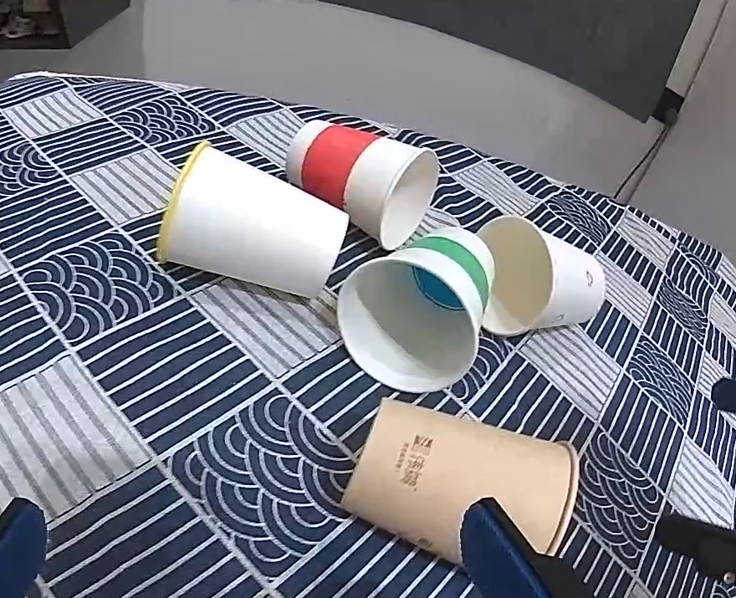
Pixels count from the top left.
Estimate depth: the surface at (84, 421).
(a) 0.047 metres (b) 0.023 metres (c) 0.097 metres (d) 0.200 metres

d

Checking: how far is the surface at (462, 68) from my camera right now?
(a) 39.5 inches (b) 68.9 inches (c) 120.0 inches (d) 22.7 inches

a

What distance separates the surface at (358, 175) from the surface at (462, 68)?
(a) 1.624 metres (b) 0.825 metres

b

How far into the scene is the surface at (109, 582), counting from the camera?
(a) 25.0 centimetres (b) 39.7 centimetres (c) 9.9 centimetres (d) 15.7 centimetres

d

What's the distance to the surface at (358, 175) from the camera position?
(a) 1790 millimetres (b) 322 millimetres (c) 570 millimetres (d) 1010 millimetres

b

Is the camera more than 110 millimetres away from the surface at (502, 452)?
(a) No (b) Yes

b

